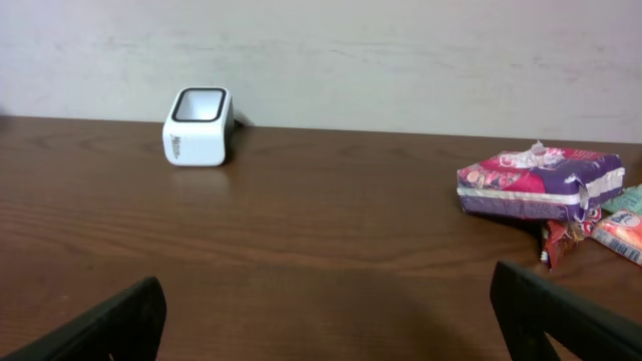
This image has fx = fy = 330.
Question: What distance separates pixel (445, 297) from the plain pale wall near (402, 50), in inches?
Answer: 14.6 in

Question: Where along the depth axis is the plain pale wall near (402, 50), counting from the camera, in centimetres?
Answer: 50.3 cm

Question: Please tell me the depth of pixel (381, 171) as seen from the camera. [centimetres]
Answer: 47.5 cm

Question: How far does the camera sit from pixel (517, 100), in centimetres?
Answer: 52.1 cm

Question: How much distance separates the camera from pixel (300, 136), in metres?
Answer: 0.572 m

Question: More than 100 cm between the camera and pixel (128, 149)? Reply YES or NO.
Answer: NO

